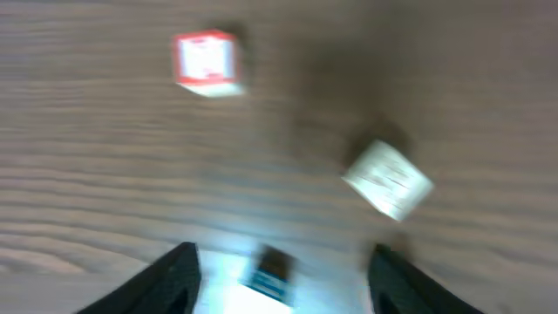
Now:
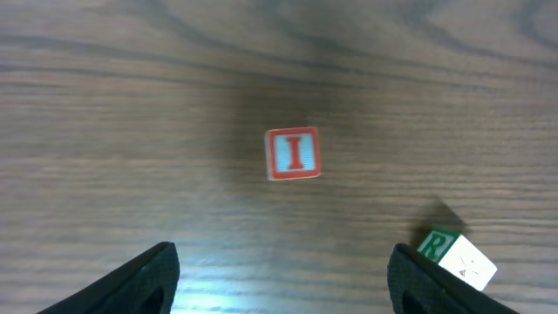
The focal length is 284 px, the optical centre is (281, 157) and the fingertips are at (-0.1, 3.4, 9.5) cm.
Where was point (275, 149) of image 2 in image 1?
[181, 53]
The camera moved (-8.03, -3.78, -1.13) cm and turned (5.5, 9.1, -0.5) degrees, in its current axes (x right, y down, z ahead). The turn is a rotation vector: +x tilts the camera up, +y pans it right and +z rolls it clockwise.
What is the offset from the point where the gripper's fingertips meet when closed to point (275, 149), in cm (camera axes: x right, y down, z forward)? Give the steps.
In image 1: (181, 53)
Lens distortion: small
Corrected for the turn = (181, 53) rotated by (-5.5, -9.1, 0.5) degrees = (132, 76)
Disparity in x = 132 − 275 = -143 px
Pixels from centre = 132 − 281 = -149 px
Depth = (focal length × move right − pixels from centre × move ahead) ÷ disparity = (284 × (-8.03) − (-149) × (-1.13)) ÷ (-143) = (-2280.52 − 168.37) ÷ (-143) = -2448.89 ÷ (-143) = 17.1 cm
Right of the camera = (x − centre x) × depth ÷ focal length = (275 − 281) × 17.1 ÷ 284 = -0.4 cm
Down from the camera = (y − centre y) × depth ÷ focal length = (149 − 157) × 17.1 ÷ 284 = -0.5 cm
From the fingertips = (right, down, depth) − fingertips = (-0.4, -0.5, 17.1) − (-0.1, 3.4, 9.5) = (-0.3, -3.9, 7.6) cm
Would the fingertips close on that exact spot? no
